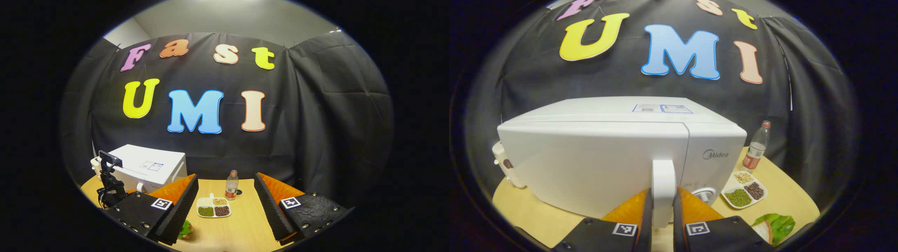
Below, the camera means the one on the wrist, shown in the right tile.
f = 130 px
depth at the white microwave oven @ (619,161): 12.7 centimetres
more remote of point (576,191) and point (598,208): point (598,208)
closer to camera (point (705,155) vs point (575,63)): point (705,155)
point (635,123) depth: 13.7 centimetres
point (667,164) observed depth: 13.0 centimetres
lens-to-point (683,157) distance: 13.8 centimetres
